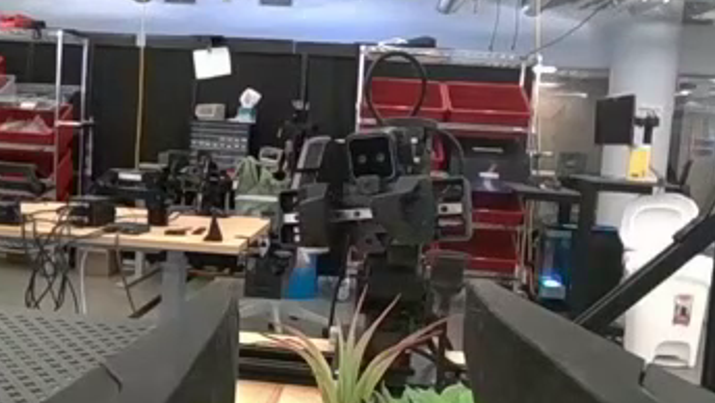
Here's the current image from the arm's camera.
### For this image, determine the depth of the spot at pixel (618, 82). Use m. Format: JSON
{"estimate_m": 4.78}

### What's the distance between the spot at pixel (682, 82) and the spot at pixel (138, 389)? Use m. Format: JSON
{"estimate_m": 5.28}

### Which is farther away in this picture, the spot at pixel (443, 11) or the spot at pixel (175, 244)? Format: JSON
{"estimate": "spot at pixel (443, 11)"}

